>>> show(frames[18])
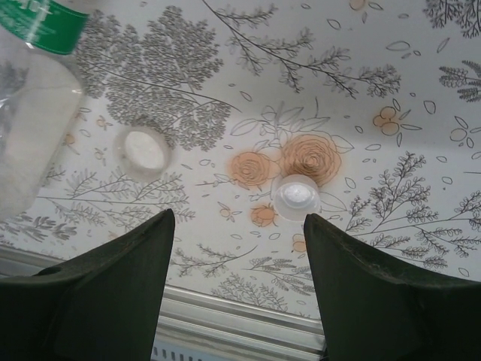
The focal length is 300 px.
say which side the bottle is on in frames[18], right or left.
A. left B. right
A. left

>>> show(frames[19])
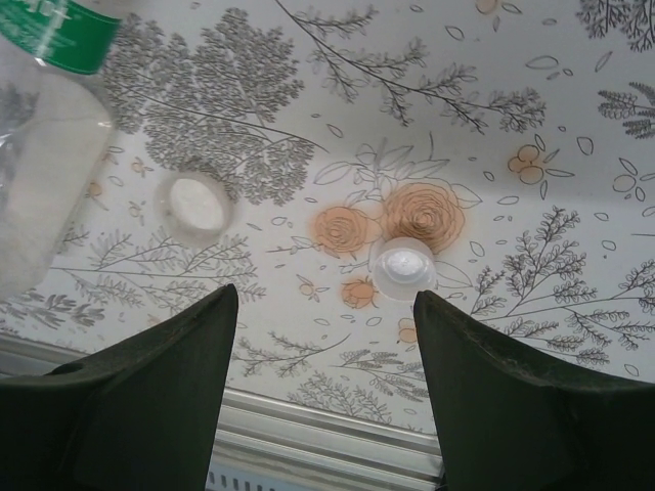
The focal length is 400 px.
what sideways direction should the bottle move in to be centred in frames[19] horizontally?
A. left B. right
B. right

